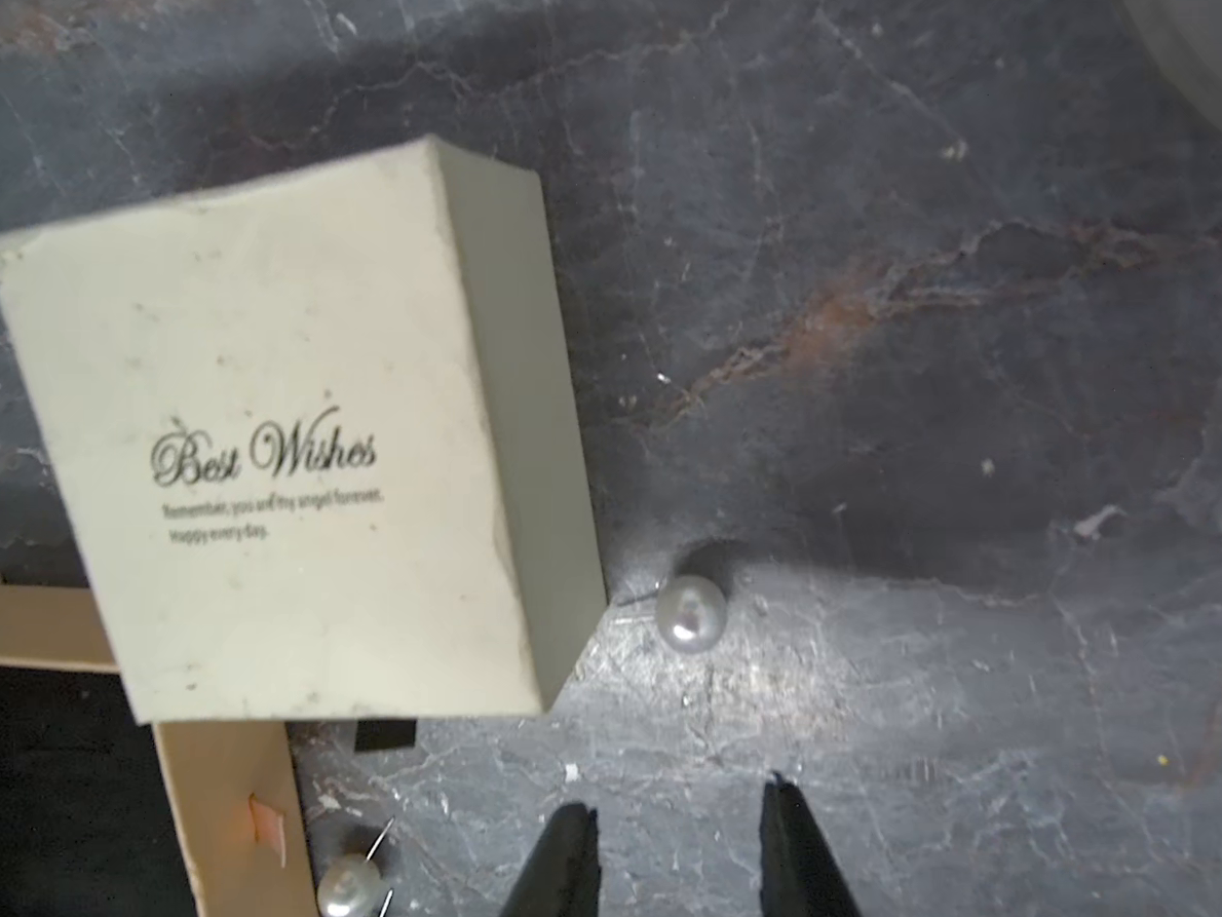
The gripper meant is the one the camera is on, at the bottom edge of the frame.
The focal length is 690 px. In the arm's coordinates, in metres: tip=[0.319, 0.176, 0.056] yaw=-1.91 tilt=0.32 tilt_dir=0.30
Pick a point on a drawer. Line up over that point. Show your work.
Drawer: at (17, 809)
Spot straight below the gripper: (715, 686)
Offset right in the image ≈ -0.158 m
Offset up in the image ≈ -0.038 m
Image right, in the arm's axes = (cos(yaw), sin(yaw)) = (cos(-1.91), sin(-1.91)) = (-0.333, -0.943)
Image up, in the arm's axes = (-sin(yaw), cos(yaw)) = (0.943, -0.333)
Move = offset right · image right + offset up · image up = -0.158 · (-0.333, -0.943) + (-0.038) · (0.943, -0.333) = (0.017, 0.162) m
New position = tip + move = (0.319, 0.176) + (0.017, 0.162) = (0.336, 0.338) m
Distance to move = √(0.017² + 0.162²) = 0.163 m
Lined up before the move (within 0.02 m)? 0.163 ≥ 0.02, so no
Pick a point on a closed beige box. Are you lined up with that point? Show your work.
Closed beige box: at (306, 445)
Spot straight below the gripper: (715, 686)
Offset right in the image ≈ -0.057 m
Offset up in the image ≈ 0.050 m
Image right, in the arm's axes = (cos(yaw), sin(yaw)) = (cos(-1.91), sin(-1.91)) = (-0.333, -0.943)
Image up, in the arm's axes = (-sin(yaw), cos(yaw)) = (0.943, -0.333)
Move = offset right · image right + offset up · image up = -0.057 · (-0.333, -0.943) + 0.050 · (0.943, -0.333) = (0.066, 0.037) m
New position = tip + move = (0.319, 0.176) + (0.066, 0.037) = (0.385, 0.213) m
Distance to move = √(0.066² + 0.037²) = 0.076 m
Lined up (within 0.02 m)? 0.076 ≥ 0.02, so no
